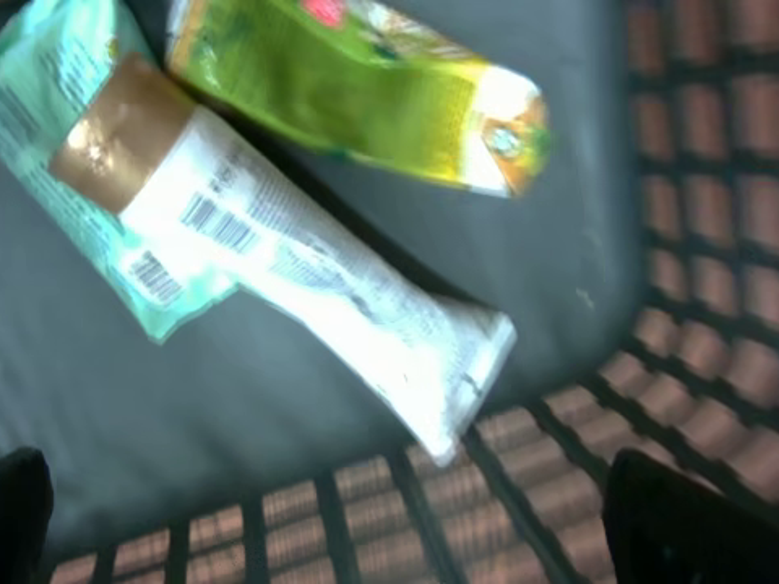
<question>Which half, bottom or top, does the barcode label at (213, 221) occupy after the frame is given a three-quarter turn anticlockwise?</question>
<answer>Top</answer>
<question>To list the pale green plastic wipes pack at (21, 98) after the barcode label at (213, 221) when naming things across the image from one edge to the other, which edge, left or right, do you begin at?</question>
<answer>Right</answer>
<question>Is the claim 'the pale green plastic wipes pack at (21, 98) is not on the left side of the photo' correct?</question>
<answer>No</answer>
